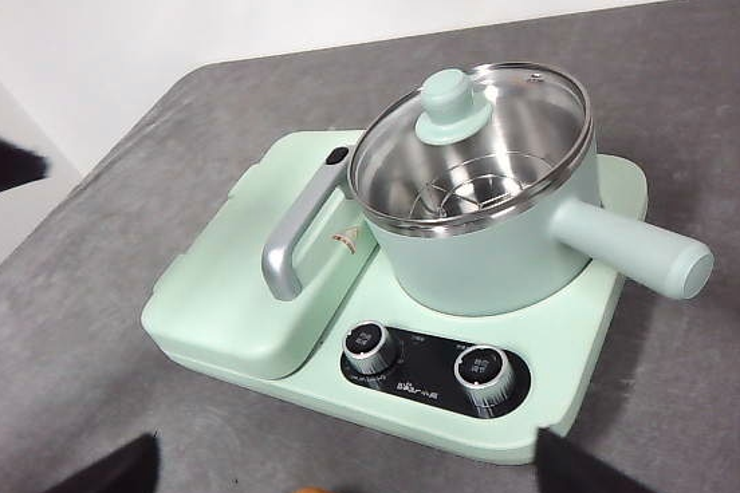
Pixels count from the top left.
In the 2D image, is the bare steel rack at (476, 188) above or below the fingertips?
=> Above.
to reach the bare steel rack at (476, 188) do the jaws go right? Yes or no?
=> Yes.
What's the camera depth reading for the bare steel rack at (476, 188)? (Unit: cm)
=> 38.1
